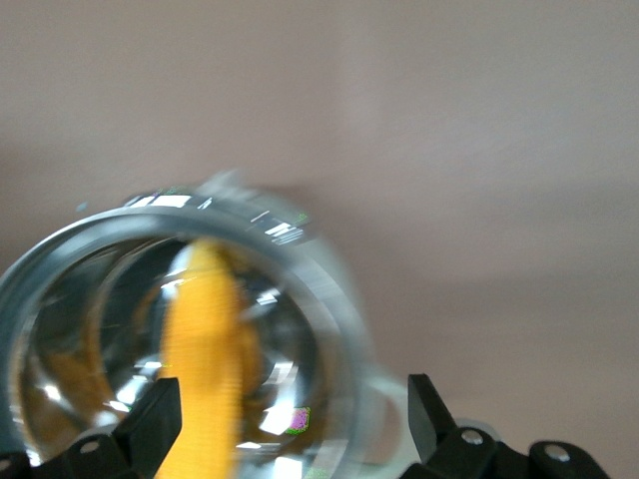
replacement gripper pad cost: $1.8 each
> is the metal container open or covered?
It's open, with no lid over it.
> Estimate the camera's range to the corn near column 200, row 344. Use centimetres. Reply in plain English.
Measured from the camera, the corn near column 200, row 344 is 25.6 centimeters away.
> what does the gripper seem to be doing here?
It seems to be putting a yellow corn-like item into a shiny metal pot or taking it out.
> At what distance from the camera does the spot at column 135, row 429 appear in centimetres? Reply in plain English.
The picture puts the spot at column 135, row 429 at a depth of 11.3 centimeters.
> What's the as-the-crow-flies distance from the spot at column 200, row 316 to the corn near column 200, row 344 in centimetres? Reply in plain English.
The straight-line distance between the spot at column 200, row 316 and the corn near column 200, row 344 is 1.8 centimeters.
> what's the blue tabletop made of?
Can't tell the material, but it's beige-brown, not blue.
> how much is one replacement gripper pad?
$1.8 each
